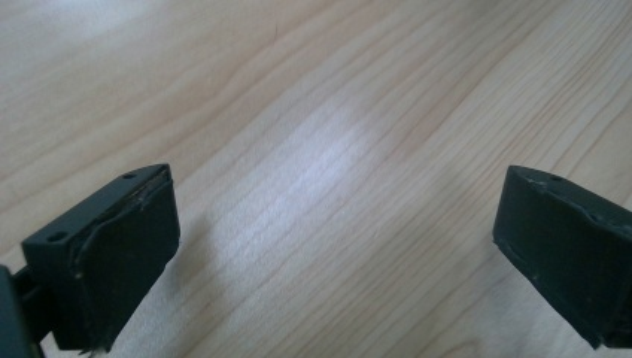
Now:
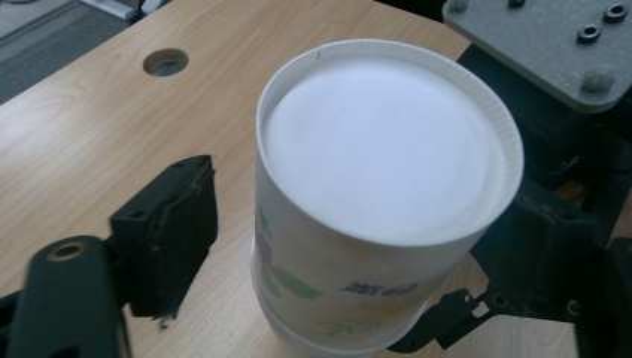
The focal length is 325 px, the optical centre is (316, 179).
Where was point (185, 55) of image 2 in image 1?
out of view
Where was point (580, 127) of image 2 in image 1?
moved
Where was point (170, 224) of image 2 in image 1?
on the gripper
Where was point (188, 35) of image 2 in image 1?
out of view
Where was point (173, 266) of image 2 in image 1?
on the gripper
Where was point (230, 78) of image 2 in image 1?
out of view
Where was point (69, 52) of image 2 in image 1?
out of view
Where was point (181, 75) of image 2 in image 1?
out of view
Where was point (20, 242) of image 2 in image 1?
out of view
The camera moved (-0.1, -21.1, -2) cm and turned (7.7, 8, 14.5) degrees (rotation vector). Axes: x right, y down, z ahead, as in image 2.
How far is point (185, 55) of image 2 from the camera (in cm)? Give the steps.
Same point in image 1: out of view, so can't triangulate
Depth ~ 36.6 cm
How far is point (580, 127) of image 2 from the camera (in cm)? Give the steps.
Same point in image 1: it moved, so can't triangulate
Depth ~ 11.3 cm
